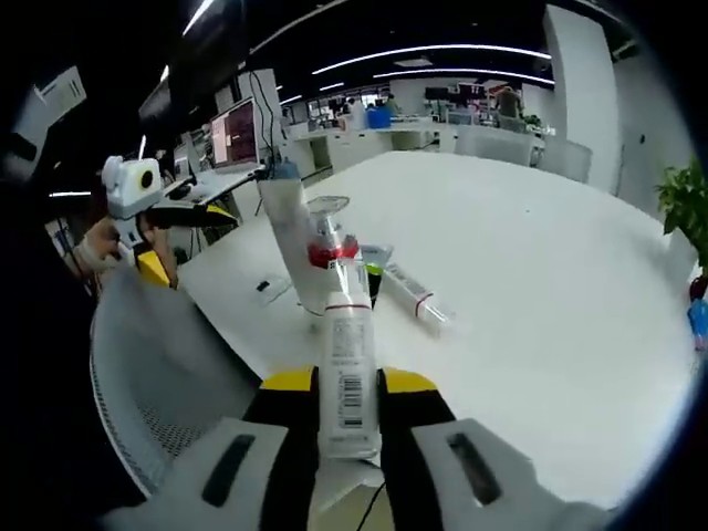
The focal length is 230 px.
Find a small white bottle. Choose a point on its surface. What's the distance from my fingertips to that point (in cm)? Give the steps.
Where the fingertips would meet: pixel (371, 360), depth ≈ 12.8 cm
Small white bottle: pixel (418, 301), depth ≈ 26.3 cm
Forward = object depth − fingertip depth = 26.3 − 12.8 = 13.5 cm
Right of the fingertips ≈ 6.7 cm
Down from the fingertips ≈ -1.3 cm
Straight-line distance = √(forward² + right² + down²) = √(13.5² + 6.7² + (-1.3)²) = 15.1 cm
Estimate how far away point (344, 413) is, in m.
0.09
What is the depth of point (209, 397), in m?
0.21
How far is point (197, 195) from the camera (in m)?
0.59
